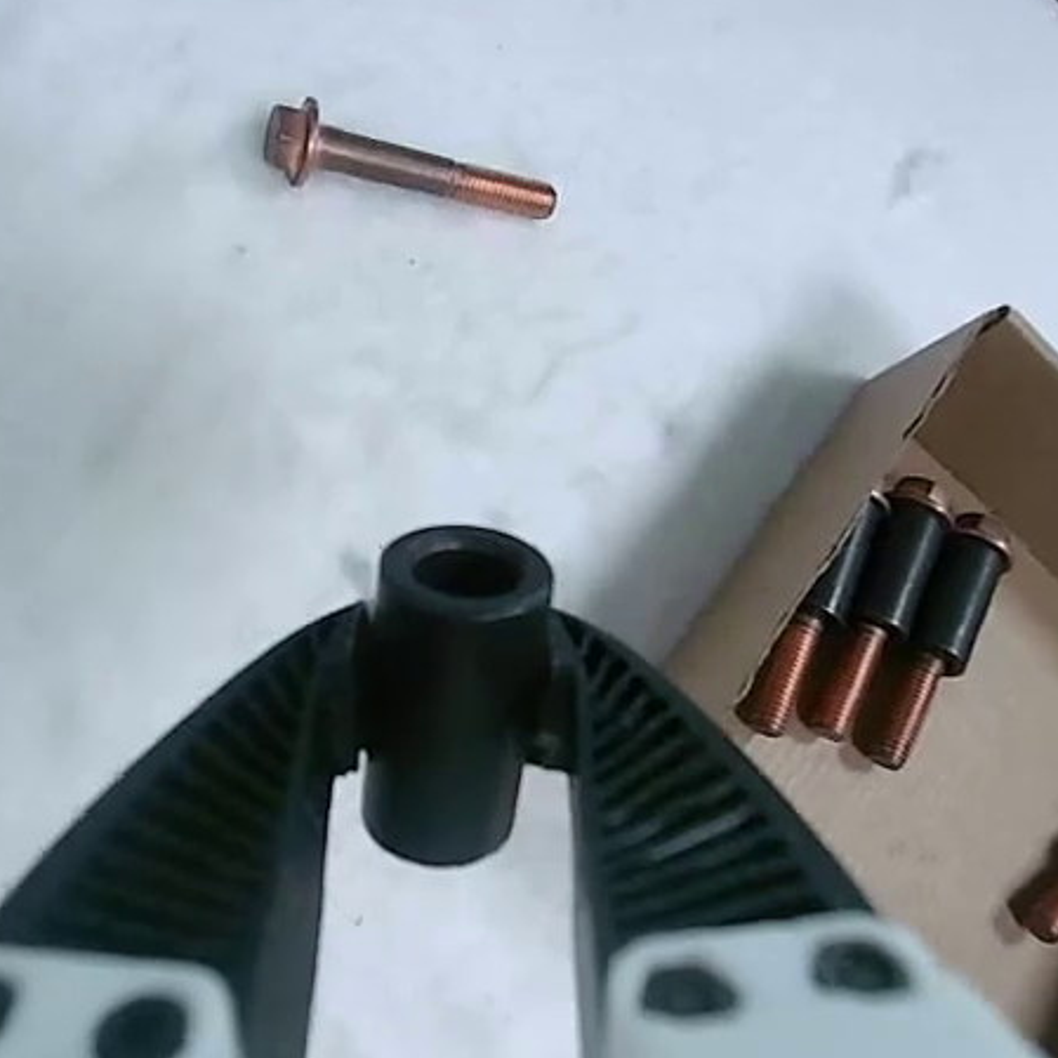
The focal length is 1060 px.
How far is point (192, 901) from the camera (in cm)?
8.4
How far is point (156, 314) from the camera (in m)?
0.232
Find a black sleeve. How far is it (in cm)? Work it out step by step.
Pixel: (453, 698)
Edges: (449, 866), (462, 527)
Size in the image = sqrt((462 - 449)^2 + (866 - 527)^2) = 339 px
Actual size: about 4.2 cm
Distance = focal length * actual size / size in the image = 1060 * 4.2 / 339 = 13.1 cm
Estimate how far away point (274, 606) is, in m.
0.222
